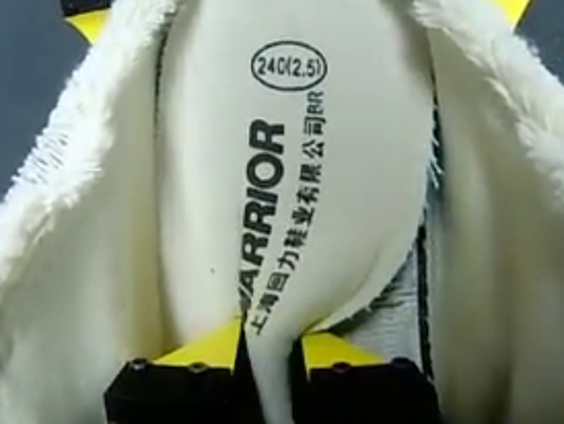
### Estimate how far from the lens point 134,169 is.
9.0 cm

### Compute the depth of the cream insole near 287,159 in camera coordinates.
9.3 cm

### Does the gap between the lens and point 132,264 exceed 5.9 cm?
yep

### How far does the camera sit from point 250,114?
9.3 cm

